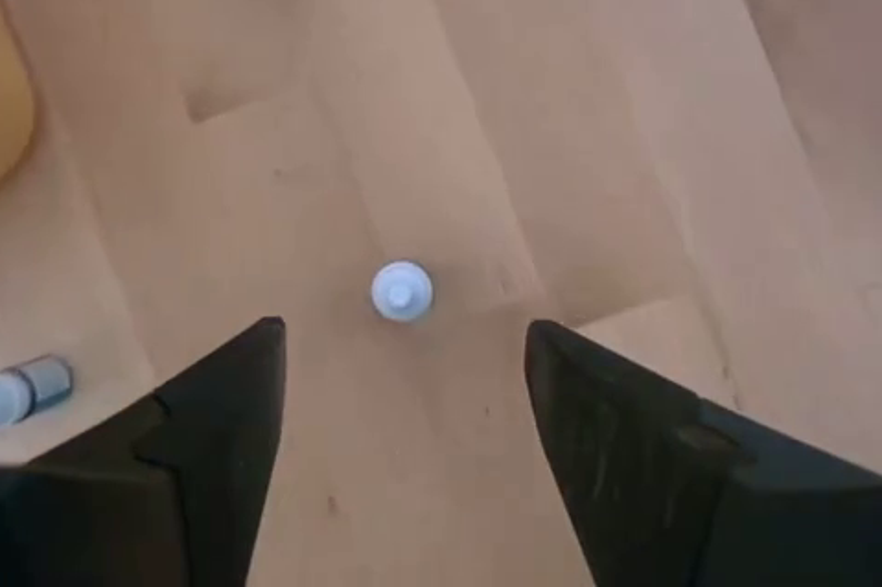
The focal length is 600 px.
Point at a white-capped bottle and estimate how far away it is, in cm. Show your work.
Position in the image: (400, 289)
Edges: (371, 290), (433, 290)
Size in the image = 433 - 371 = 62 px
Actual size: about 1.9 cm
Distance from the camera = focal length * actual size / size in the image = 600 * 1.9 / 62 = 18.4 cm
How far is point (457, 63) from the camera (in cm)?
20.4
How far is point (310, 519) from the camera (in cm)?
20.9
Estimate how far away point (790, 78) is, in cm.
19.2
